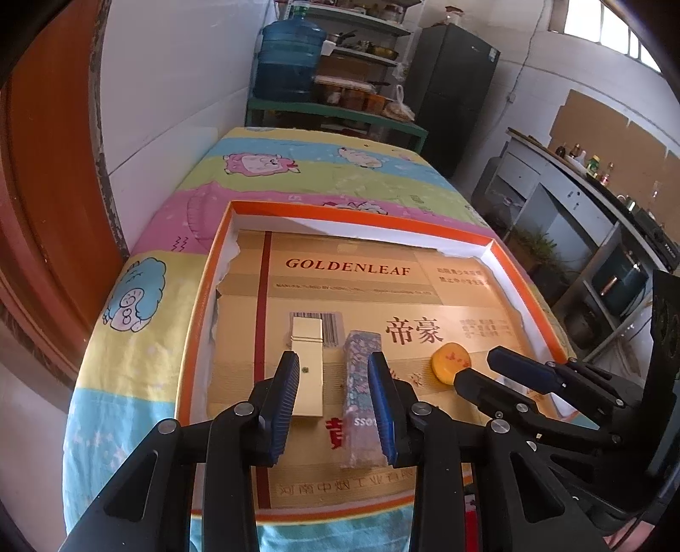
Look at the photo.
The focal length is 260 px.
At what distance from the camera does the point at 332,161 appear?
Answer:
approx. 41.2 centimetres
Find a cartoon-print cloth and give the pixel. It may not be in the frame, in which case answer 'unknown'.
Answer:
298,170
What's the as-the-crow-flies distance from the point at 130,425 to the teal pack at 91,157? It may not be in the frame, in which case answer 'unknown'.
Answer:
unknown
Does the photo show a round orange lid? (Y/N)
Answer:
Y
